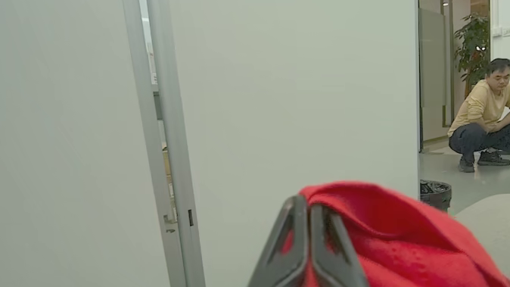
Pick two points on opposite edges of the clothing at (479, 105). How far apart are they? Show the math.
True size ≈ 32.7 cm
Edges: (472, 88), (487, 123)
Apparent size = √((487 - 472)² + (123 - 88)²) = 38 px
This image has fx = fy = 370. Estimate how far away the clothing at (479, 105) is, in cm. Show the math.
Distance = focal length · true size / apparent size = 370 · 32.7 / 38 = 318.4 cm
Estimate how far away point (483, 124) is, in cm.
324.5
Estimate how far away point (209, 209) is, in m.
0.797
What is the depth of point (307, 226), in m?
0.089
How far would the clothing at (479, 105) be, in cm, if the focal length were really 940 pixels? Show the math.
Distance = focal length · true size / apparent size = 940 · 32.7 / 38 = 808.9 cm
